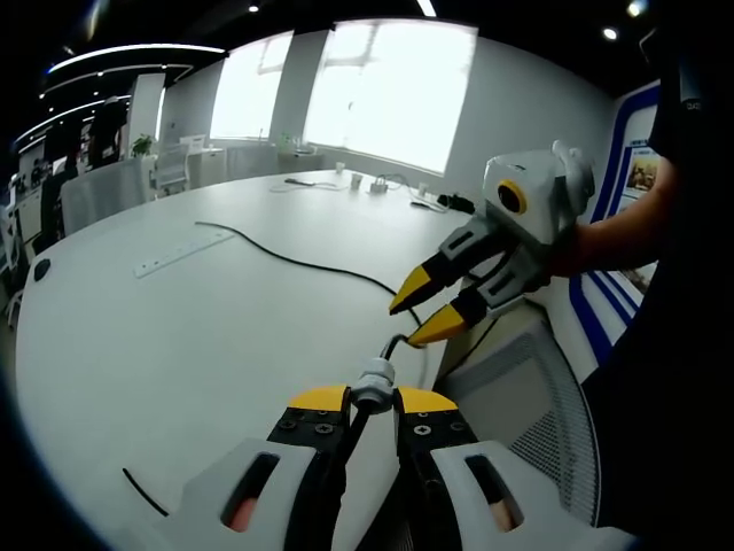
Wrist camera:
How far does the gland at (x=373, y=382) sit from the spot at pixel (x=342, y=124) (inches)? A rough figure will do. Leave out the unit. 122
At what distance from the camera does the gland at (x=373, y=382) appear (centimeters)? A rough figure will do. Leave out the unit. 11
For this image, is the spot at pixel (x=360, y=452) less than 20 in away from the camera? Yep.
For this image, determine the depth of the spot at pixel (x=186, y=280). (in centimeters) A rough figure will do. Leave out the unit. 38
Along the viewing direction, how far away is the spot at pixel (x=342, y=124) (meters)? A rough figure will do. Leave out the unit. 2.52
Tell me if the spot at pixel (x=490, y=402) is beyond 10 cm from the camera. Yep.
